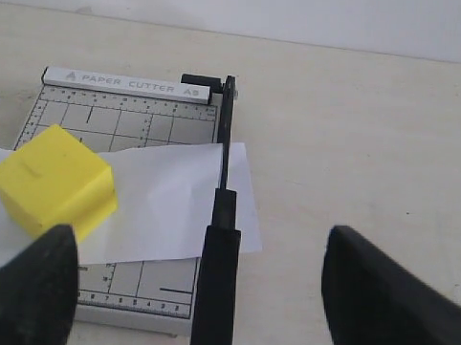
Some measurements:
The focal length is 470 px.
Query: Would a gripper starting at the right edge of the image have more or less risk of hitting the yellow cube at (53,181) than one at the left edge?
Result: less
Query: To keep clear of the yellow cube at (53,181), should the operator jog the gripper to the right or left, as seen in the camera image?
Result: right
